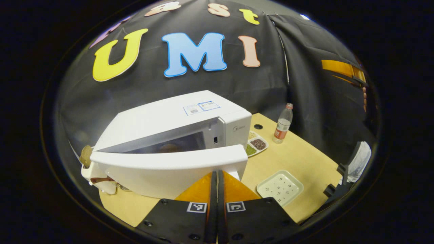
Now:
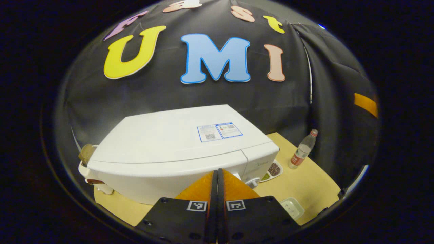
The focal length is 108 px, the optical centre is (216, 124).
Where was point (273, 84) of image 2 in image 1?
[249, 70]
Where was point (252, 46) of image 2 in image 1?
[227, 39]
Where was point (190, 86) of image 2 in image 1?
[173, 79]
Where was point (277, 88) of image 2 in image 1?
[253, 73]
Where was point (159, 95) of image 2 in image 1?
[146, 90]
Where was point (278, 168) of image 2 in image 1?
[263, 143]
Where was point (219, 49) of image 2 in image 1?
[197, 44]
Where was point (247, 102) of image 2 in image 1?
[226, 88]
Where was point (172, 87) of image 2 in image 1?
[157, 81]
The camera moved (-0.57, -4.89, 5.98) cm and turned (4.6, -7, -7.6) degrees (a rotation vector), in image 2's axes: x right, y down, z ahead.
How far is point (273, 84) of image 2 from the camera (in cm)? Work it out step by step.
Match in image 1: (249, 70)
Lens distortion: too large to triangulate
Depth by eye ≈ 57.8 cm
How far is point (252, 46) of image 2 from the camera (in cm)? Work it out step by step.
Match in image 1: (227, 39)
Lens distortion: too large to triangulate
Depth by eye ≈ 44.2 cm
